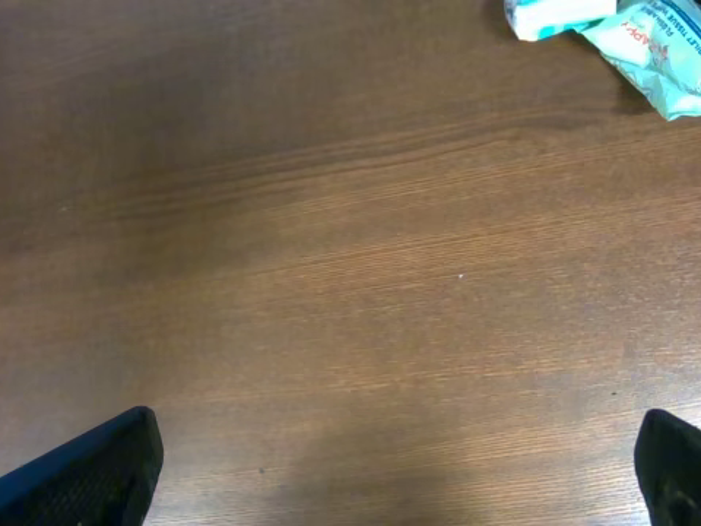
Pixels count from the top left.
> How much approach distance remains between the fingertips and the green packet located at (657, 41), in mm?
304 mm
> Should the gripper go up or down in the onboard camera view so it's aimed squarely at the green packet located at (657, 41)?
up
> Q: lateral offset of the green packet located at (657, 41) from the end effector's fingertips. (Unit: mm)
189 mm to the right
